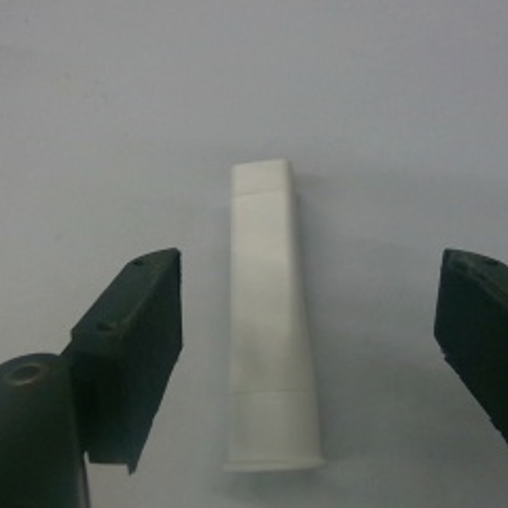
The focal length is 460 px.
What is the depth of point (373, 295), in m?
0.142
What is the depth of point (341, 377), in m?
0.135
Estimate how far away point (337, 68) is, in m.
0.177
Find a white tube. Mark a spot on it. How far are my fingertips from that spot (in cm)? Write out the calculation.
Where the fingertips would meet: pixel (304, 280), depth ≈ 11.2 cm
White tube: pixel (274, 407), depth ≈ 11.8 cm
Ahead = object depth - fingertip depth = 11.8 - 11.2 = 0.6 cm
Right of the fingertips ≈ -0.7 cm
Down from the fingertips ≈ 3.3 cm
Distance = √(ahead² + right² + down²) = √(0.6² + (-0.7)² + 3.3²) = 3.4 cm
